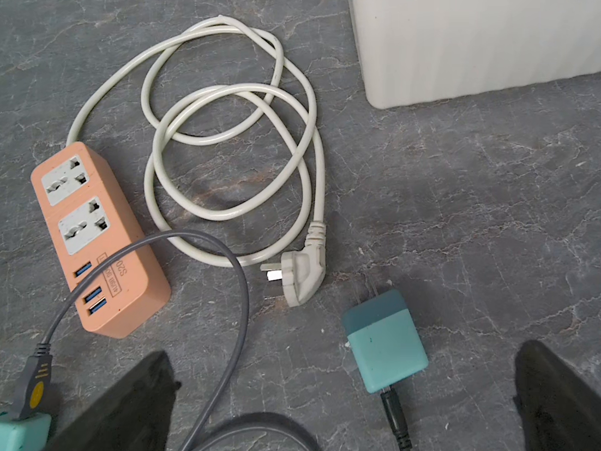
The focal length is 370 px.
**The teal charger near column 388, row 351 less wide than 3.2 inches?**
Yes

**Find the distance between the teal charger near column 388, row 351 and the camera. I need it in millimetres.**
The distance from the camera to the teal charger near column 388, row 351 is 223 millimetres.

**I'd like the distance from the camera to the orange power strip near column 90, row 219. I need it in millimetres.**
The orange power strip near column 90, row 219 is at a depth of 286 millimetres.

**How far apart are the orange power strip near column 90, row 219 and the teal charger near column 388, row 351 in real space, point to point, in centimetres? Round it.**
distance from the orange power strip near column 90, row 219 to the teal charger near column 388, row 351 is roughly 24 centimetres

